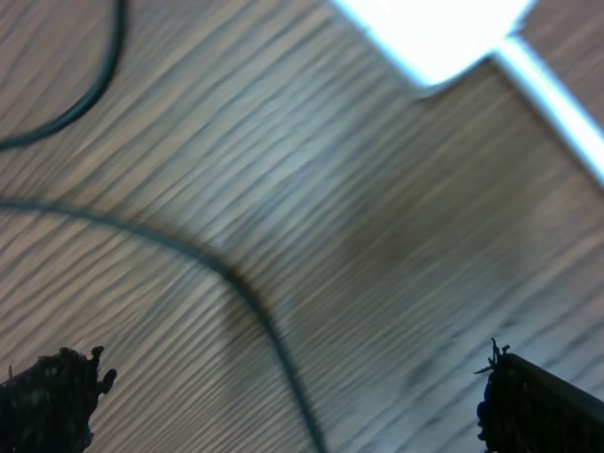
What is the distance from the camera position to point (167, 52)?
169mm

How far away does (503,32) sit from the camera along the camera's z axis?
130mm

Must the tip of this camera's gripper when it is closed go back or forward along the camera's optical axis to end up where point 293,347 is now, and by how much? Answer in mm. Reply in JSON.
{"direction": "forward", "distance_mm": 83}

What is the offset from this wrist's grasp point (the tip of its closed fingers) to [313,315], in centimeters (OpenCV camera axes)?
(0.7, 0.3, 8.0)

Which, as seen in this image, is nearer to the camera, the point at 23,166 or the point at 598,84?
the point at 598,84

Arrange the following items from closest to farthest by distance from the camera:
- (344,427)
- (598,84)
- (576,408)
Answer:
1. (576,408)
2. (598,84)
3. (344,427)

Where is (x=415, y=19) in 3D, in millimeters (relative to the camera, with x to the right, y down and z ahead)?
(37, -68, 133)

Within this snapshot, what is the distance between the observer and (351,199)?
0.167 meters

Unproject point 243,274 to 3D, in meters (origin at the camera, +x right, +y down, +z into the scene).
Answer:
(-0.025, 0.021, 0.177)

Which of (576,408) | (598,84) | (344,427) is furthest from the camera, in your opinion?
(344,427)

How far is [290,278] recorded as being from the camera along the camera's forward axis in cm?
17.4

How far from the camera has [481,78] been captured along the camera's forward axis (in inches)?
6.12

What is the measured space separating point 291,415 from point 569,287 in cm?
12.7

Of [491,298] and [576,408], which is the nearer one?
[576,408]

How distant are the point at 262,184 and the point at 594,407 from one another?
13.1 centimetres

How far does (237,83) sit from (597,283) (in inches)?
6.41

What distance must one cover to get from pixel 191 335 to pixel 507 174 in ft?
0.487

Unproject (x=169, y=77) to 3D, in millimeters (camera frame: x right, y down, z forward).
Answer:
(-56, -63, 170)

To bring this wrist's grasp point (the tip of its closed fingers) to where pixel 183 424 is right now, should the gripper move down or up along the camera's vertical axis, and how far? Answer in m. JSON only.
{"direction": "down", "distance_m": 0.058}

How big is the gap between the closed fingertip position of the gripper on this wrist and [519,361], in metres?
0.049

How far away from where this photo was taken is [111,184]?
18.0 centimetres

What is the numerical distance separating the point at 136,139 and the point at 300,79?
0.247ft

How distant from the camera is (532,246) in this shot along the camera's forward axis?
160mm

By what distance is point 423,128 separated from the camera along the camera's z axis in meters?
0.160

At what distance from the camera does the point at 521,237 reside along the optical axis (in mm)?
160

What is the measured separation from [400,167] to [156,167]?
10.3 centimetres
